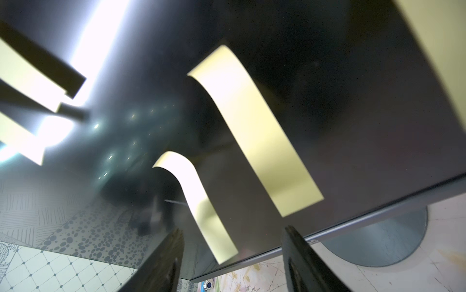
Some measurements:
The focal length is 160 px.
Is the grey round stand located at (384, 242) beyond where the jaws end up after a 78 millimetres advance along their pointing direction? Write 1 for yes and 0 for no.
1
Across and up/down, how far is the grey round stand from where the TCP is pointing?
Lining up the fingers on the grey round stand means moving them 243 millimetres to the right and 159 millimetres down.
